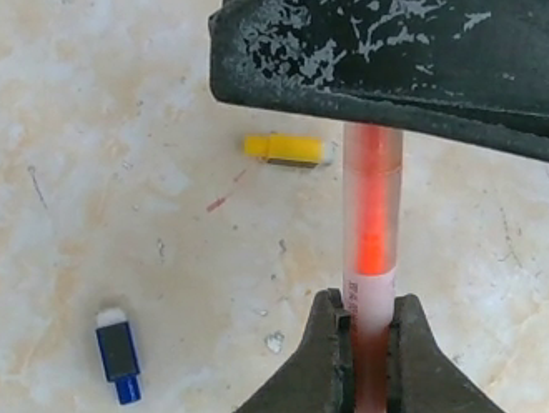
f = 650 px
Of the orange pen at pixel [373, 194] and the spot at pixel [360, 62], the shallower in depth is the spot at pixel [360, 62].
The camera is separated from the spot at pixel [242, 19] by 88 millimetres.
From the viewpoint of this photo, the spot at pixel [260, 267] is 299 millimetres away.
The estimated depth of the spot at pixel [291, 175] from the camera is 308 millimetres.
